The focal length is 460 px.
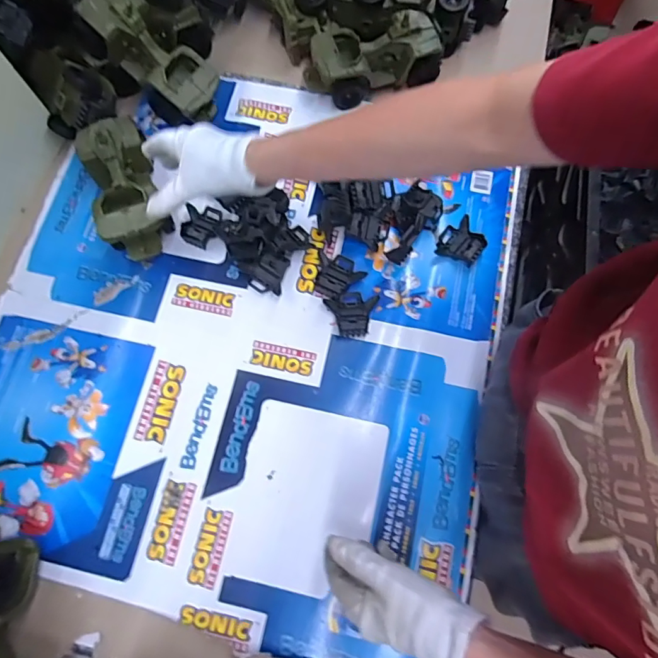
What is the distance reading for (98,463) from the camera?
0.530 metres

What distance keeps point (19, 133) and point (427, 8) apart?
56.4 cm

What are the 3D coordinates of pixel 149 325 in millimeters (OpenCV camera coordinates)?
(-226, -4, 577)

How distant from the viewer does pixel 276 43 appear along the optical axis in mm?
681

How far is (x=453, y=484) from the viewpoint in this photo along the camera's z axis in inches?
20.49

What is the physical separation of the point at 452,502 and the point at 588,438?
0.280 metres

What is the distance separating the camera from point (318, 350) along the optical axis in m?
0.566

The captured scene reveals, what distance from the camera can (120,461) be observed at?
530mm

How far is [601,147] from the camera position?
279mm

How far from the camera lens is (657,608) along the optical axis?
0.716ft

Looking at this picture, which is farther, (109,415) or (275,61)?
(275,61)

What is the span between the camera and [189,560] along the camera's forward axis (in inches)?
19.74

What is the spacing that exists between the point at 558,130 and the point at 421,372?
1.060 ft

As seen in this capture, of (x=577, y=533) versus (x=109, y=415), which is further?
(x=109, y=415)

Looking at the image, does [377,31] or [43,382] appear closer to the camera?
[43,382]

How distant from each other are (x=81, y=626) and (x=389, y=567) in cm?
34.6

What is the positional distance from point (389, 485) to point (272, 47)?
638mm

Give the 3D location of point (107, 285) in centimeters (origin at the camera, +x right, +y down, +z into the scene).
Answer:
(-28.5, -5.6, 58.9)

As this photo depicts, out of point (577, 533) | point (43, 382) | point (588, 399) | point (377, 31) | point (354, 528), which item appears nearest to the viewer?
point (588, 399)

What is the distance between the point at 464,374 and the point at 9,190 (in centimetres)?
63.2

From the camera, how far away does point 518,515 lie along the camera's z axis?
1.239 feet

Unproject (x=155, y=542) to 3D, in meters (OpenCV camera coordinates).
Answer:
(-0.192, 0.236, 0.506)

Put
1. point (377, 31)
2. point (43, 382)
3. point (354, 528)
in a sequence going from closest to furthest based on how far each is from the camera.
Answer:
1. point (354, 528)
2. point (43, 382)
3. point (377, 31)
